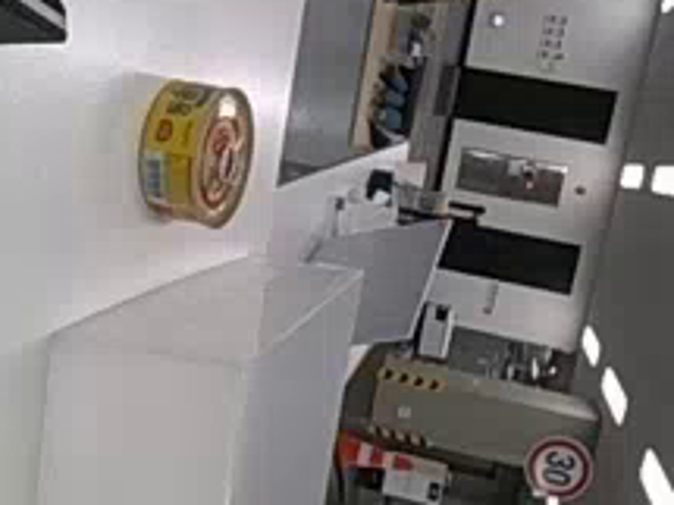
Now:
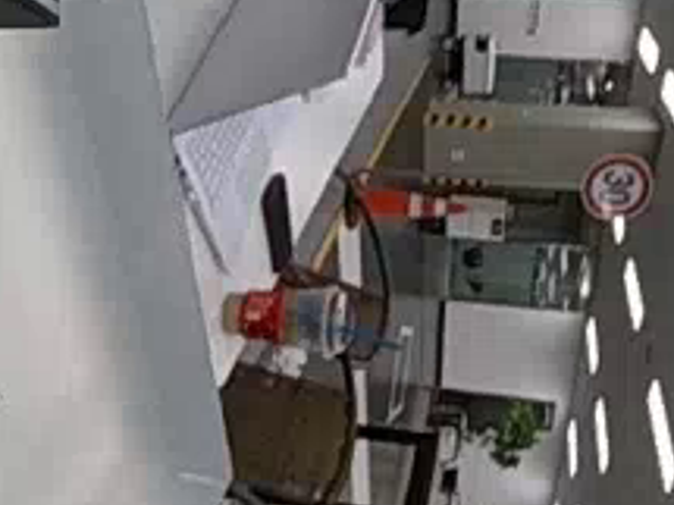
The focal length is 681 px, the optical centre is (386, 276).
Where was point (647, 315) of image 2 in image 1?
out of view
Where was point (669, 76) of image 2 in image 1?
[608, 373]
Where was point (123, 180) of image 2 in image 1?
[306, 389]
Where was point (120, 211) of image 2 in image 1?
[295, 409]
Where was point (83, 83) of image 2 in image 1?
[308, 326]
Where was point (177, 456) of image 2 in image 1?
out of view
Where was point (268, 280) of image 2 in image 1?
hidden
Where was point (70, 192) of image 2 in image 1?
[271, 391]
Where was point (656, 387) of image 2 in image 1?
out of view
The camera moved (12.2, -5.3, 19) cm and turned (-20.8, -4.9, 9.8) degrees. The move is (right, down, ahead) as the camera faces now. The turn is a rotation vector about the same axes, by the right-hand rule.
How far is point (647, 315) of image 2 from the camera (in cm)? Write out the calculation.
In image 1: out of view, so can't triangulate
Depth ~ 720.2 cm
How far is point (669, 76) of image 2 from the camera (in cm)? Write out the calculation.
In image 1: (608, 373)
Lens distortion: small
With the camera's turn undone = (608, 373) rotated by (20.8, 4.9, -9.8) degrees = (674, 75)
Shift in x = 674 - 669 = 5 px, too small to triangulate
Depth ~ 710.1 cm
